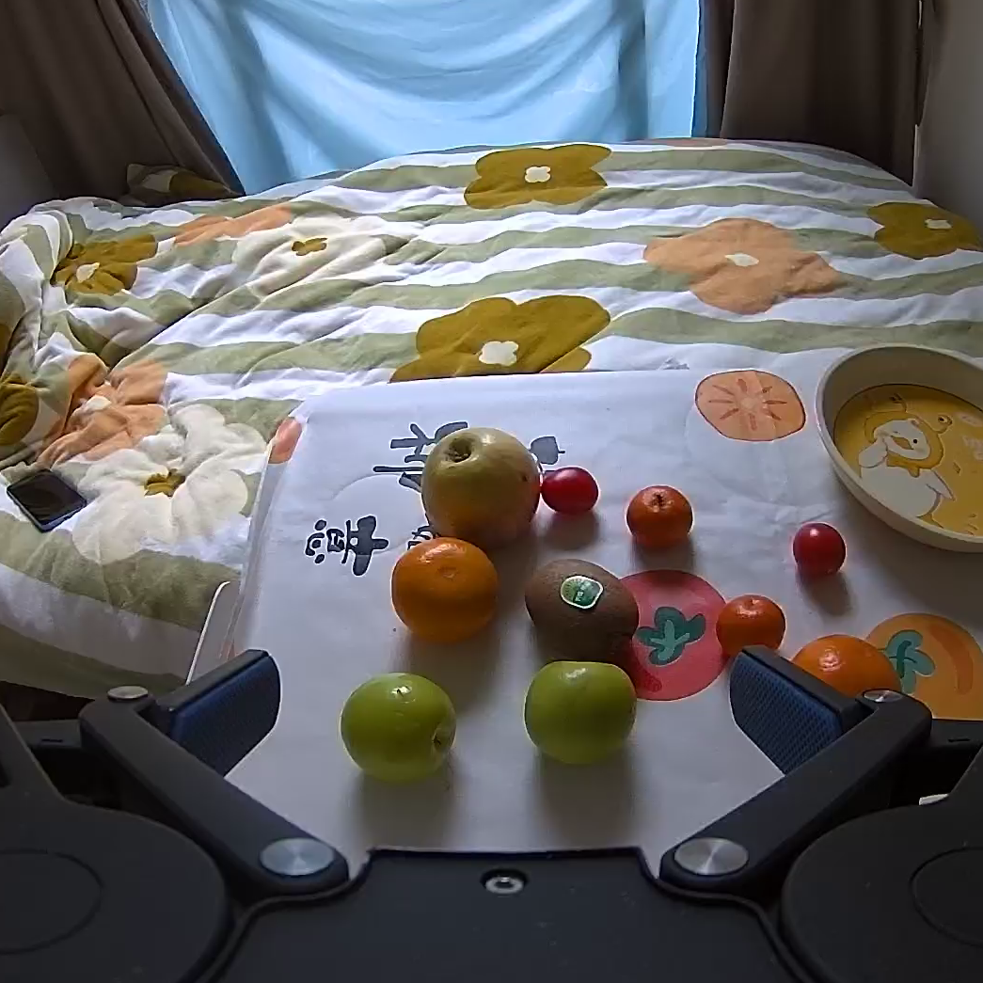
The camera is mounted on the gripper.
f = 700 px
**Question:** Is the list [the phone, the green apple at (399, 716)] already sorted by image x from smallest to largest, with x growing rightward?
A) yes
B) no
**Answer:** A) yes

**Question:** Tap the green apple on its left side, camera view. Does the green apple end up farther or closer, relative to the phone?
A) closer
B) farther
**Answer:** B) farther

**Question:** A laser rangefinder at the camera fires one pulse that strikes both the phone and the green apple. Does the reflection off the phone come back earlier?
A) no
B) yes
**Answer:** A) no

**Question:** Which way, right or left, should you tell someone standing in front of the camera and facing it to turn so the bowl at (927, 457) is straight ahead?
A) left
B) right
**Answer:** A) left

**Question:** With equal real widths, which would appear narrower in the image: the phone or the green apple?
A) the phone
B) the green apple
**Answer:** A) the phone

